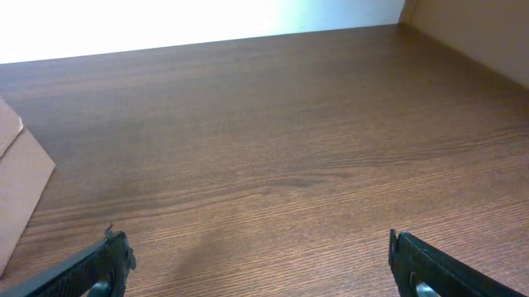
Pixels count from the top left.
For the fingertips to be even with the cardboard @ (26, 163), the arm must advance 6.4 inches.
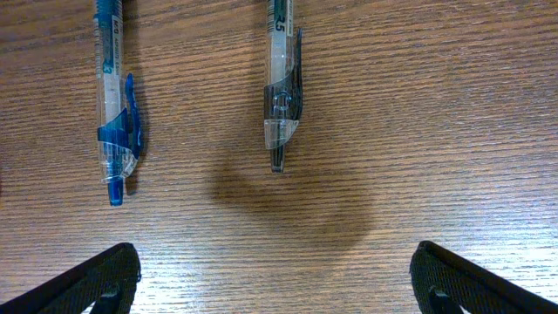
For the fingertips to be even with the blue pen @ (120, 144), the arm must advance 1.4 inches.
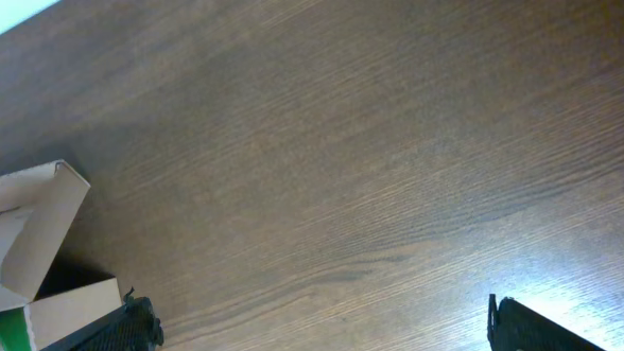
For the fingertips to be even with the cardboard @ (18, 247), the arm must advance 6.5 inches.
